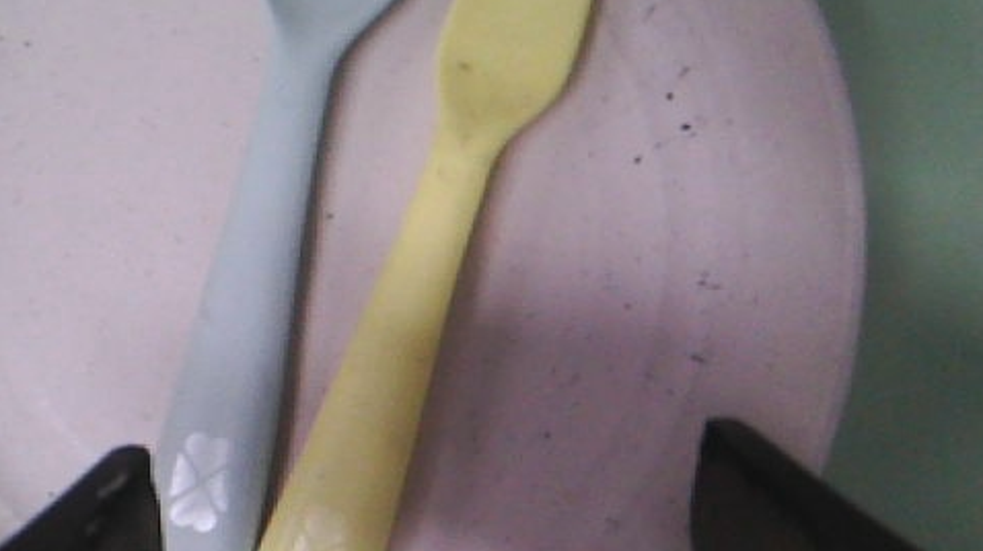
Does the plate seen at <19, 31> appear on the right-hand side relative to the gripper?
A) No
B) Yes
A
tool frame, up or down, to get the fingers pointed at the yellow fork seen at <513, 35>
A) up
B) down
A
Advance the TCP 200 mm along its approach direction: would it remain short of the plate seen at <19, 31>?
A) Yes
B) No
B
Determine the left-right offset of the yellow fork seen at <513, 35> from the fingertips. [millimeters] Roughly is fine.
14 mm to the right
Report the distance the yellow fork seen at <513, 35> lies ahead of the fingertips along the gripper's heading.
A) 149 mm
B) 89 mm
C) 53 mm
B
